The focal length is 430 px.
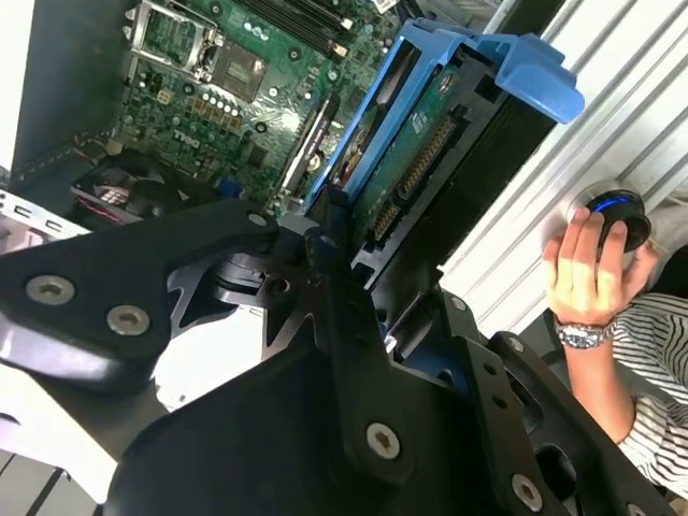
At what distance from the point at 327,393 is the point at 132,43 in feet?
1.286

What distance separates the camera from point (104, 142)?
39.8cm

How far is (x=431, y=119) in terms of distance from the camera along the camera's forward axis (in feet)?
0.390

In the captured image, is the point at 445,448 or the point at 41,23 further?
the point at 41,23

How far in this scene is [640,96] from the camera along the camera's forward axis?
1.327 ft

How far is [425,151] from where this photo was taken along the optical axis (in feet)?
0.388

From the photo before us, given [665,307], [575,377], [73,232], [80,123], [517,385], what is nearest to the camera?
[517,385]

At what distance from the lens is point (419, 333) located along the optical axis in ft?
0.414

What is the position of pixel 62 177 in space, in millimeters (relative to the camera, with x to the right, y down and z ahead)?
(-221, -62, 334)

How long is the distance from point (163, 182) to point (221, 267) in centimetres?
29.9

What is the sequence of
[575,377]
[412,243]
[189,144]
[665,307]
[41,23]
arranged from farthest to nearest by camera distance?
[665,307] > [575,377] > [189,144] > [41,23] > [412,243]

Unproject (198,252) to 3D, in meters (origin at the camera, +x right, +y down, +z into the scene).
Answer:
(-0.030, -0.001, 0.089)

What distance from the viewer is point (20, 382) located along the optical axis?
6.2 cm

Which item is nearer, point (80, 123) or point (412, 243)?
point (412, 243)

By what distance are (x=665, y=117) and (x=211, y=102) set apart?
441mm

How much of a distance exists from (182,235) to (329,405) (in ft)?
0.159

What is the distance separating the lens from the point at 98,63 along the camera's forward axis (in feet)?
1.115

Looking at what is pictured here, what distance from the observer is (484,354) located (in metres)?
0.099

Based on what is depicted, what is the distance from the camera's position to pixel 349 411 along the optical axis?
6.5cm

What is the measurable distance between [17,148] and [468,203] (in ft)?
1.040

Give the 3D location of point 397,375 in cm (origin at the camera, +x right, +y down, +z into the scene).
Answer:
(1.1, 2.4, 8.7)

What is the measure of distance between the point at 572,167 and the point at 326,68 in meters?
0.273

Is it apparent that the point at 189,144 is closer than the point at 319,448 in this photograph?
No
